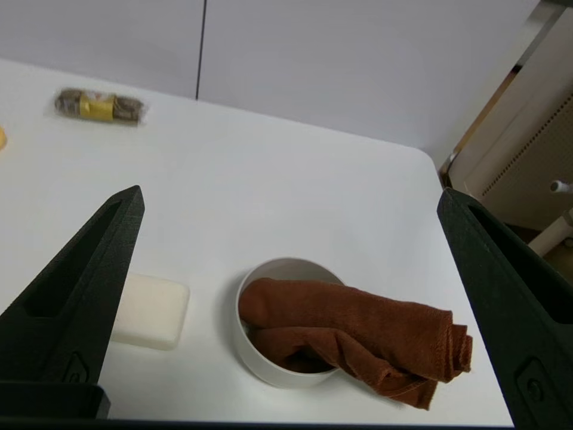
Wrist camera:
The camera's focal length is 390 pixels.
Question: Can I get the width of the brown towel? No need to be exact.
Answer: Approx. 6 centimeters.

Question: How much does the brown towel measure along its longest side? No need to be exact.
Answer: Approx. 19 centimeters.

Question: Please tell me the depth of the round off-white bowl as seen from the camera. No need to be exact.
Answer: Approx. 38 centimeters.

